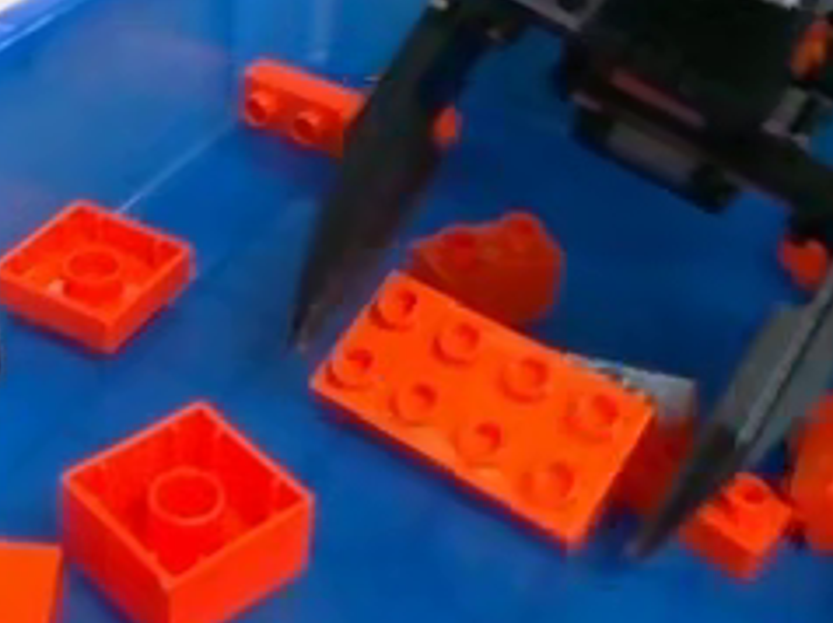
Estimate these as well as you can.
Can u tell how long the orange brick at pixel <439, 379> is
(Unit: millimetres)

Around 58mm long.

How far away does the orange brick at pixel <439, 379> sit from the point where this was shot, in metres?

I'd say 0.260m.

